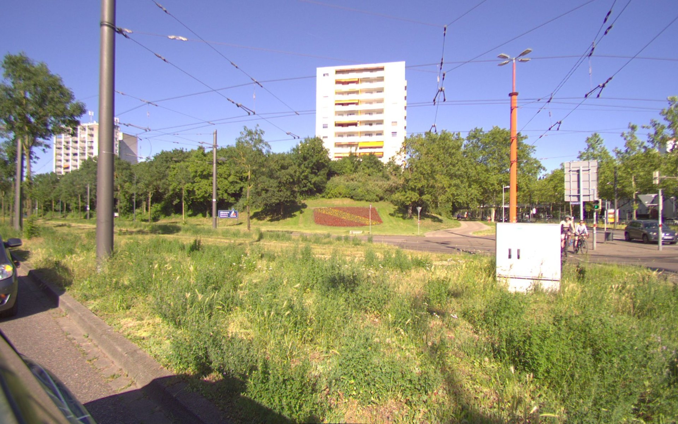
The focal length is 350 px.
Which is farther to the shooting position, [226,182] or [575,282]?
[226,182]

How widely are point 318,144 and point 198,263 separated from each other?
153 feet

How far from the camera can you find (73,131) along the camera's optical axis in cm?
1661

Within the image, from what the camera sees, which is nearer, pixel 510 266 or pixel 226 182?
pixel 510 266

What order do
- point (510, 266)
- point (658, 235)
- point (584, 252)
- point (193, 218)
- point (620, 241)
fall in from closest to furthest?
point (510, 266) < point (584, 252) < point (658, 235) < point (620, 241) < point (193, 218)

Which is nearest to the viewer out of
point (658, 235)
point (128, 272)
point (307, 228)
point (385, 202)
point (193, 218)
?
point (128, 272)

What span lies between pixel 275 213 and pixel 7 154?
30.6m

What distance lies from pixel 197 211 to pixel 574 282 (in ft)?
205

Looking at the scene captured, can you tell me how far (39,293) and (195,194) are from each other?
158ft

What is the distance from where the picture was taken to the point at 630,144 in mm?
43962

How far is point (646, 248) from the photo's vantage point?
831 inches

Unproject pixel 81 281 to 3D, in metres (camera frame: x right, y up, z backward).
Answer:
(-4.87, -1.32, -6.79)

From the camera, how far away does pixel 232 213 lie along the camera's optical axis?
154ft

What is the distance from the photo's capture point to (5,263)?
5.07m

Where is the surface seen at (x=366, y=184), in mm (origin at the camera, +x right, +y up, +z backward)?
(5055, 4024, -55197)

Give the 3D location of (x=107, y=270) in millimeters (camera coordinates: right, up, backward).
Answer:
(-4531, -1169, -7056)

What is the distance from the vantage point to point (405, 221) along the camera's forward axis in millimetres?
47271

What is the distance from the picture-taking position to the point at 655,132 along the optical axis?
1467 inches

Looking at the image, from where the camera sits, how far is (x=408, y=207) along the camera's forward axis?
172ft

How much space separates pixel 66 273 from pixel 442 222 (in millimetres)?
50174

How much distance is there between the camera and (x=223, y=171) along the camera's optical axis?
183ft

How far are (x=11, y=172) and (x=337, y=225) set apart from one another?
98.5 ft
